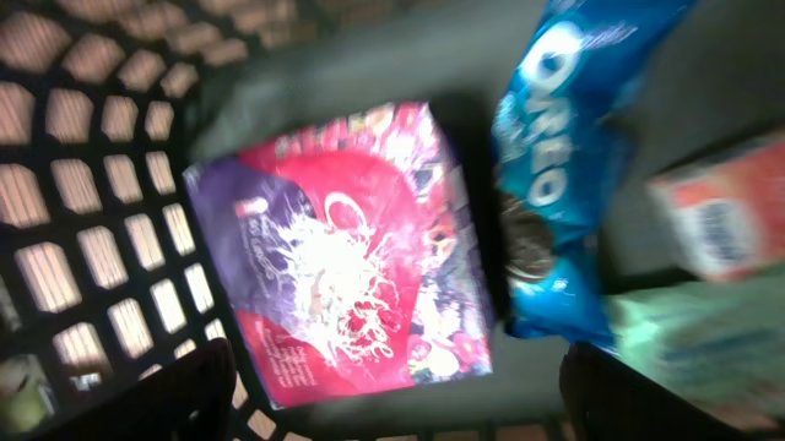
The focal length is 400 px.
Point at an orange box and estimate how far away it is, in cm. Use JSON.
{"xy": [724, 221], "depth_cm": 17.6}
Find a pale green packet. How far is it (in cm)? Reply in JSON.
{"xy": [687, 343], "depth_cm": 18.8}
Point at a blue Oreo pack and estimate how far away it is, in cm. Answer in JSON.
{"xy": [558, 161], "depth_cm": 17.6}
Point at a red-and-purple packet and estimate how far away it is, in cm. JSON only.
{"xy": [350, 250], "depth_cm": 16.8}
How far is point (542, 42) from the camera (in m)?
0.171
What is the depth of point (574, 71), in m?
0.169
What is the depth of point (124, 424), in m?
0.060
